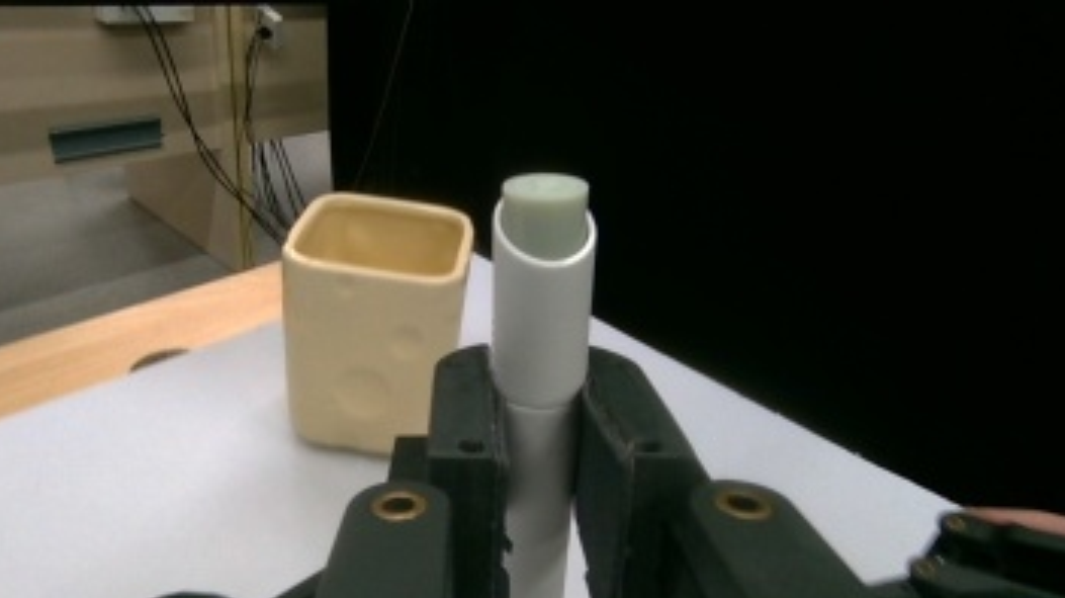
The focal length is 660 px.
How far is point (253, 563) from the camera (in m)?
0.283
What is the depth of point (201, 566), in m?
0.279
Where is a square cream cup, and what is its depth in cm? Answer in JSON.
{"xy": [374, 323], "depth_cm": 28.8}
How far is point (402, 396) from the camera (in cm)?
31.2
